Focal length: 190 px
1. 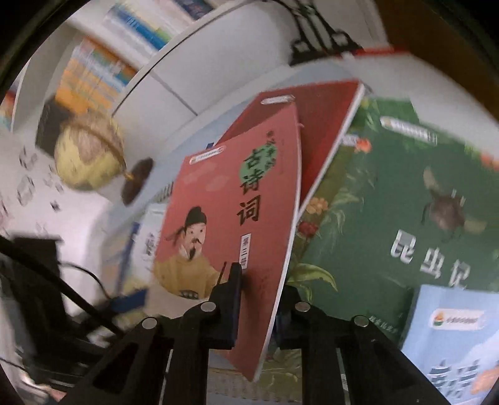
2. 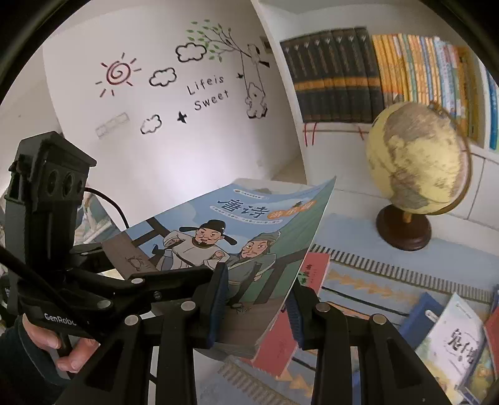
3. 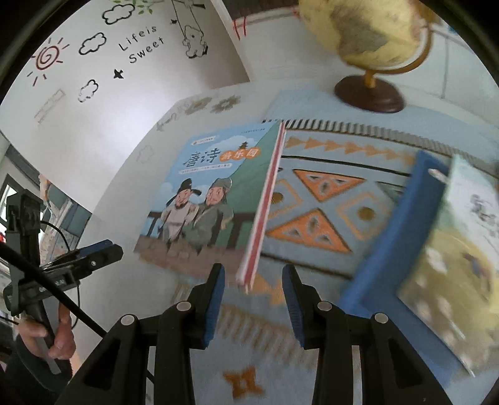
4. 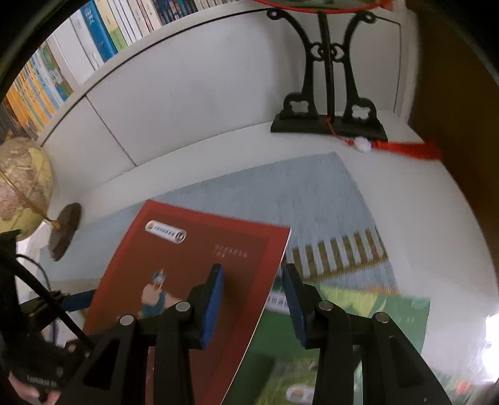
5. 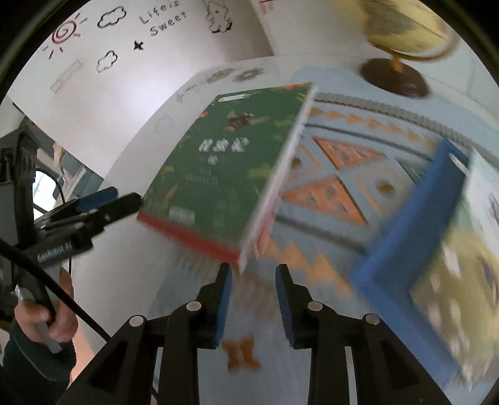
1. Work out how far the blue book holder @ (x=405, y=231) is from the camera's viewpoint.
I'd estimate 5 inches.
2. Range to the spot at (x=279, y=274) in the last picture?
I'd say 4 inches.
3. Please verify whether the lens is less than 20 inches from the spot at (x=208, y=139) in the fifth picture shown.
Yes
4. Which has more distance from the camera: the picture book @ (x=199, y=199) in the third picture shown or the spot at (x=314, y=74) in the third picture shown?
The spot at (x=314, y=74) in the third picture shown, I'd say.
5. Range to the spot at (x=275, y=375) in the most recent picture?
5 inches, roughly.
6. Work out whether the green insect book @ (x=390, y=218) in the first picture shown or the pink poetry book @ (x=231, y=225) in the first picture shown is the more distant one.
The pink poetry book is farther.
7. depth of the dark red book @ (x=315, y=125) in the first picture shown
6 inches or so.
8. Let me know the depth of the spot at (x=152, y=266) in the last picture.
The depth is 8 inches.
